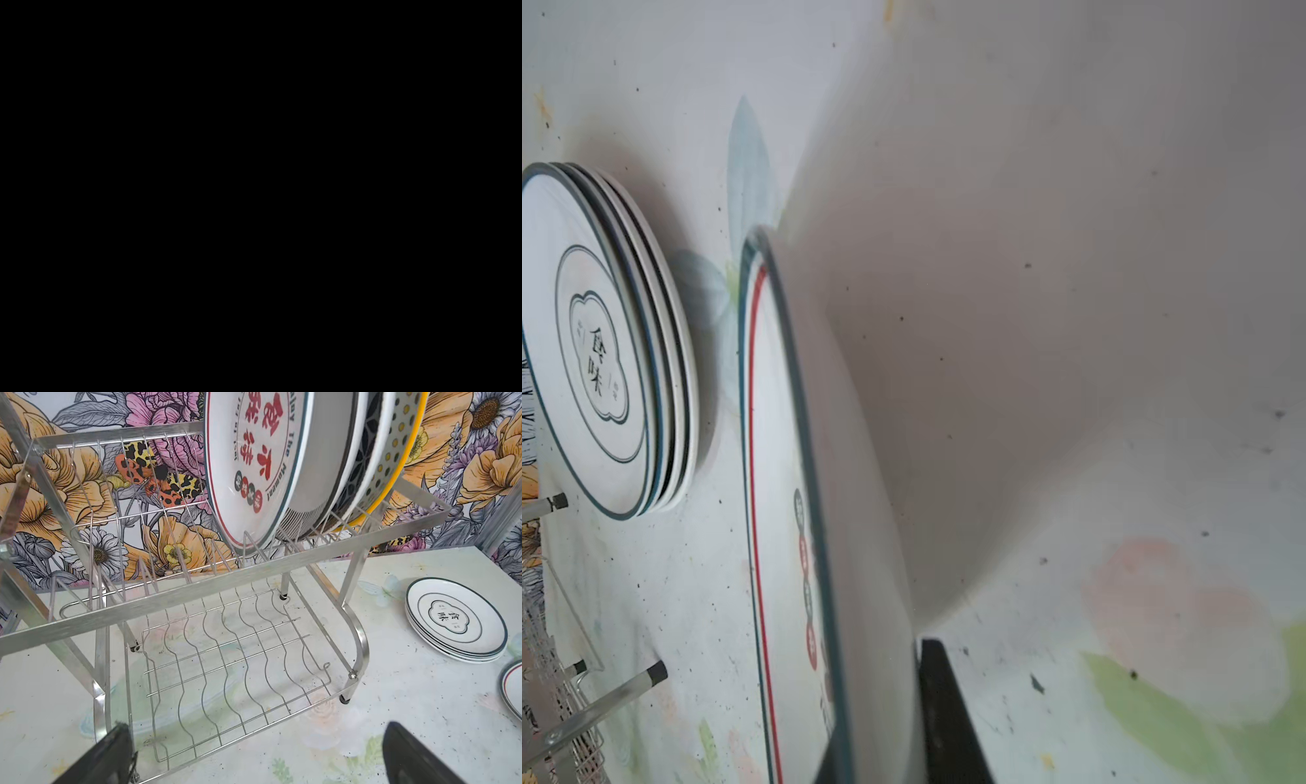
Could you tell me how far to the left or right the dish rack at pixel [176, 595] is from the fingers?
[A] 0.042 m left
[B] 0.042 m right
A
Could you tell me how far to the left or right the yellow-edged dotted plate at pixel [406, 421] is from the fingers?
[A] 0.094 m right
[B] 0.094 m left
A
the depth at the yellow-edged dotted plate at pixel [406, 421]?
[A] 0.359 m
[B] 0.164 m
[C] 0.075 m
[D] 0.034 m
B
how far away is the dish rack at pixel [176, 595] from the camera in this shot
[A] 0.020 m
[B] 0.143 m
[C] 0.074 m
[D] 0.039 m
B
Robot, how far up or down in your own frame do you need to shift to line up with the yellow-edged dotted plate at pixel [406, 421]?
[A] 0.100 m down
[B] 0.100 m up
B
